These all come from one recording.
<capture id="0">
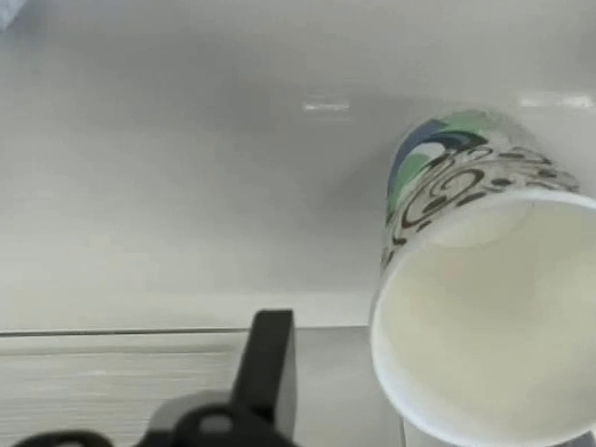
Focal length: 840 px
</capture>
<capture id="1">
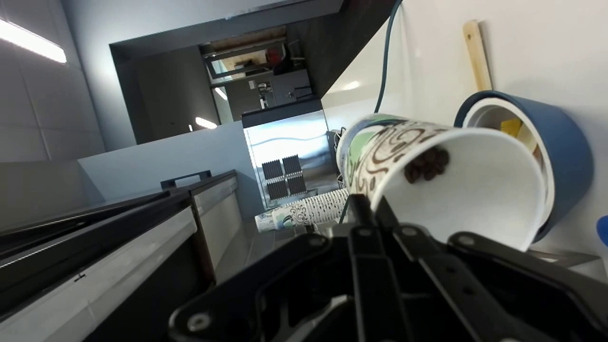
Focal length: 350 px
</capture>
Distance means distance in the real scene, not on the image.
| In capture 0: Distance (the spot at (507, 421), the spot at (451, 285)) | 7.3 cm |
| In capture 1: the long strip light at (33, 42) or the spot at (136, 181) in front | the spot at (136, 181) |
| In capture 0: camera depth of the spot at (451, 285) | 31.7 cm |
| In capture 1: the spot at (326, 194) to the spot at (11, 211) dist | 169.4 cm |
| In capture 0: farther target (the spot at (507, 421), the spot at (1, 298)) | the spot at (1, 298) |
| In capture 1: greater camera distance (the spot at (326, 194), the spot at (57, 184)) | the spot at (57, 184) |
